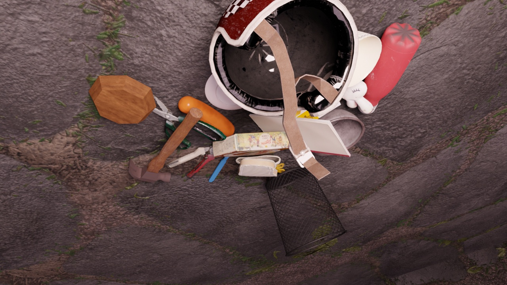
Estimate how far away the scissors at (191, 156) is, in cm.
94.5
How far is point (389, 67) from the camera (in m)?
0.77
